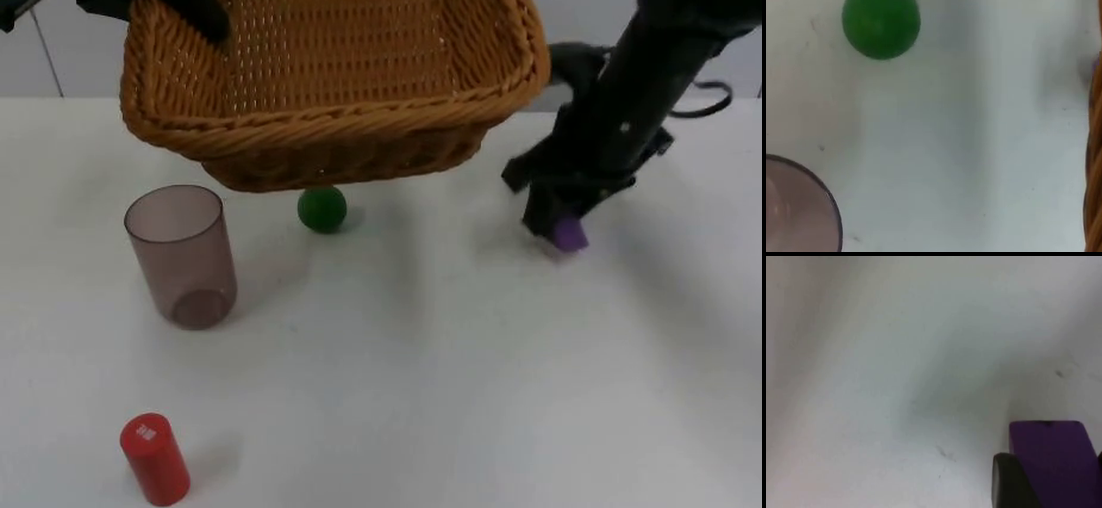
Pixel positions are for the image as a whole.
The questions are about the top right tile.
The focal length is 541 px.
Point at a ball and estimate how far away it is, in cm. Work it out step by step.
Pixel: (881, 19)
Edges: (842, 19), (920, 19)
Size in the image = 920 - 842 = 78 px
Physical size ≈ 4.4 cm
Distance from the camera = focal length × physical size / size in the image = 541 × 4.4 / 78 = 30.5 cm
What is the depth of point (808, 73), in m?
0.318
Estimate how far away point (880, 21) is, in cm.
30.3
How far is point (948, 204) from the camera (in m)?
0.372
